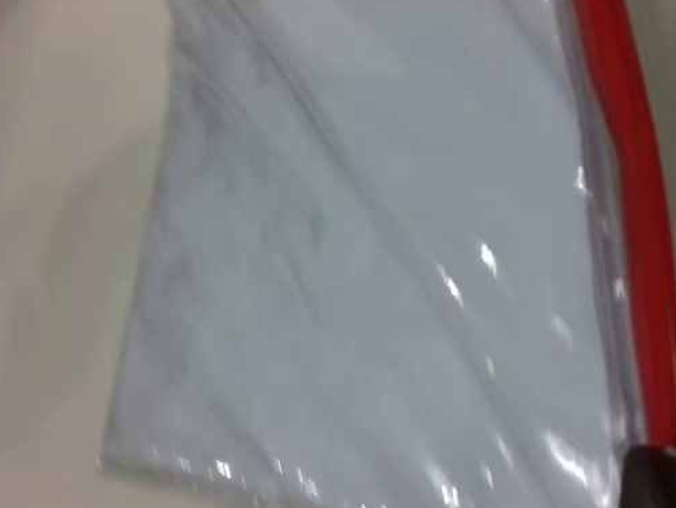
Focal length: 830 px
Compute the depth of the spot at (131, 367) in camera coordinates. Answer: 295 millimeters.
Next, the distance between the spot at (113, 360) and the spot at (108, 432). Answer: 25 millimeters.
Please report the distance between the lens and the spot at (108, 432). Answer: 292 millimeters.
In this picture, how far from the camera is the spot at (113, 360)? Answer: 298 millimeters.
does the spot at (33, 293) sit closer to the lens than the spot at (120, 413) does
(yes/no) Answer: No.
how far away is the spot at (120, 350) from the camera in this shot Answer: 298 millimeters.
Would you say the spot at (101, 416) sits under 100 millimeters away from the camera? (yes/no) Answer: No.
